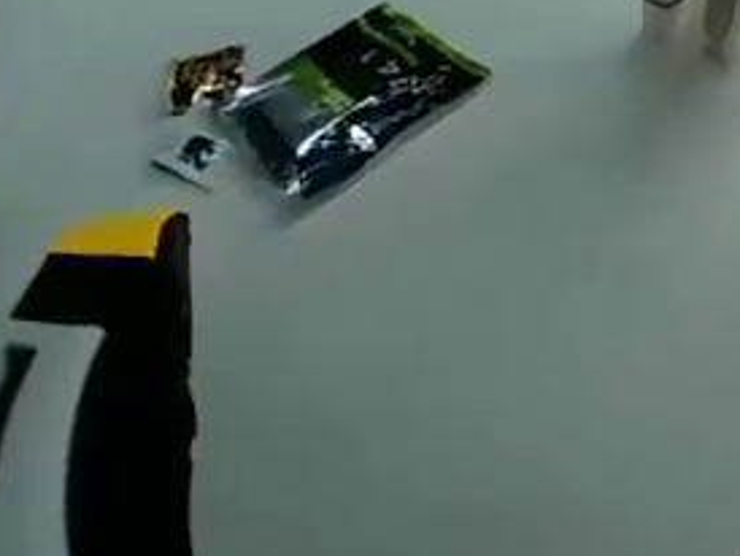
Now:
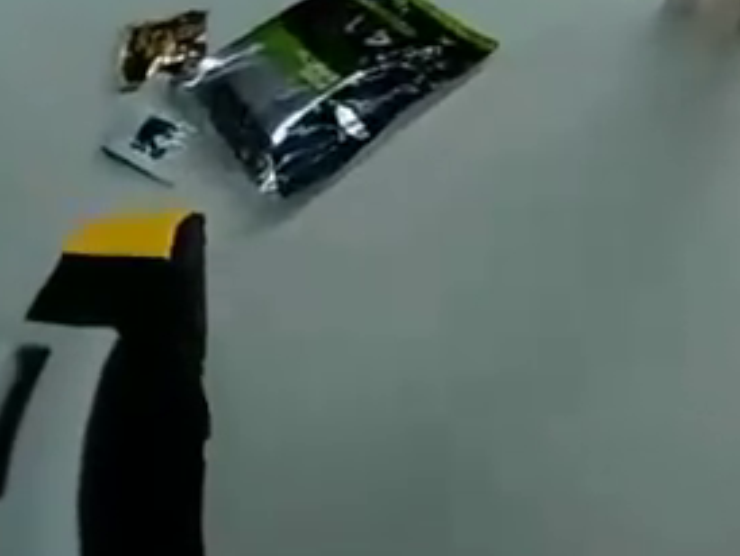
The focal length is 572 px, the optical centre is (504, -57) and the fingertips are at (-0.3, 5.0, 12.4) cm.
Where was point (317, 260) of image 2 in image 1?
[328, 251]
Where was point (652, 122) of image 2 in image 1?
[621, 138]
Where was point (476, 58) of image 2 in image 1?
[471, 83]
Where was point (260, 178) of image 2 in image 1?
[285, 183]
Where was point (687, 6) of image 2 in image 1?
[660, 35]
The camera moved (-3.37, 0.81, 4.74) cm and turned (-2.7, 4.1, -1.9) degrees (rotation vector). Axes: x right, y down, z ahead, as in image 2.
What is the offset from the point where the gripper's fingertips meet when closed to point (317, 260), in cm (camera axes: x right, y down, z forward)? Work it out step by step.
Match in image 1: (328, 251)
Lens distortion: large, but it mostly cancels out here
Without the rotation = (328, 251) rotated by (2.7, -4.1, 1.9) degrees = (277, 218)
Parallax in y = 218 − 260 = -42 px
Pixels from centre = 218 − (-57) = 275 px
Depth = (focal length × move down − pixels from centre × move ahead) ÷ parallax = (572 × 0.81 − 275 × 4.74) ÷ (-42) = (463.32 − 1303.5) ÷ (-42) = -840.18 ÷ (-42) = 20.0 cm
Right of the camera ≈ -7.7 cm
Down from the camera ≈ 13.1 cm
Offset = (right, down, depth) − fingertips = (-7.7, 13.1, 20.0) − (-0.3, 5.0, 12.4) = (-7.4, 8.1, 7.6) cm
Between the fingers? no
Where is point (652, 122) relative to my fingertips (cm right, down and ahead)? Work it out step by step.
Match in image 1: (621, 138)
Lens distortion: small
Without the rotation = (621, 138) rotated by (2.7, -4.1, 1.9) degrees = (572, 109)
Parallax in x = 572 − 652 = -80 px
Pixels from centre = 572 − 504 = 68 px
Depth = (focal length × move right − pixels from centre × move ahead) ÷ parallax = (572 × (-3.37) − 68 × 4.74) ÷ (-80) = (-1927.64 − 322.32) ÷ (-80) = -2249.96 ÷ (-80) = 28.1 cm
Right of the camera ≈ 7.7 cm
Down from the camera ≈ 9.4 cm
Offset = (right, down, depth) − fingertips = (7.7, 9.4, 28.1) − (-0.3, 5.0, 12.4) = (8.0, 4.4, 15.7) cm
Between the fingers? no
